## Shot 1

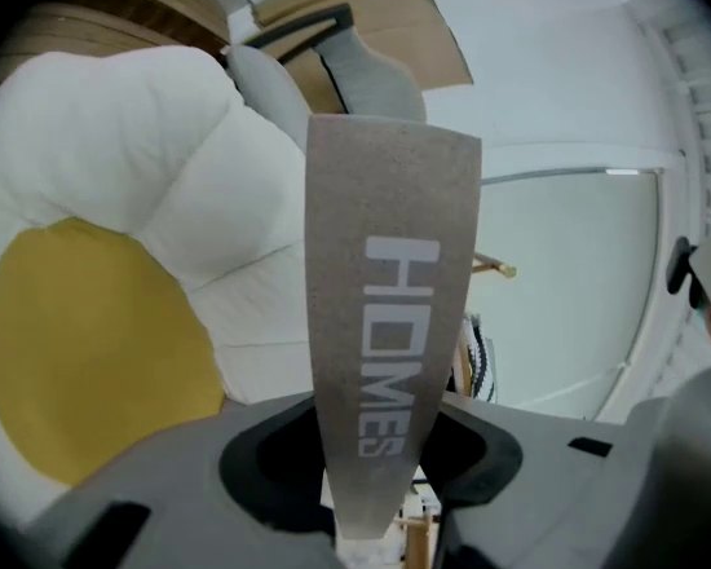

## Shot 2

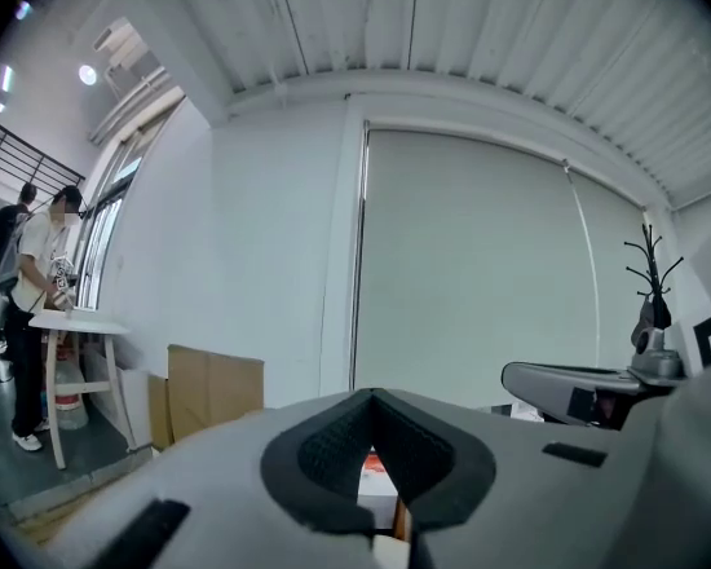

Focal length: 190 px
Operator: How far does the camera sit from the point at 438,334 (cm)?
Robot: approx. 91.9cm
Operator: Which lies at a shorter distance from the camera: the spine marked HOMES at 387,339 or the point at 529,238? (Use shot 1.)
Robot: the spine marked HOMES at 387,339
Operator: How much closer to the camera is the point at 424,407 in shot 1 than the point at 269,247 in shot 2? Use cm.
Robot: 82.4cm
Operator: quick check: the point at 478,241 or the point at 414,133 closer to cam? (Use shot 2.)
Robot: the point at 478,241
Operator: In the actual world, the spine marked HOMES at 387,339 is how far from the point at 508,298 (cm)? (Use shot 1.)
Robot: approx. 117.3cm
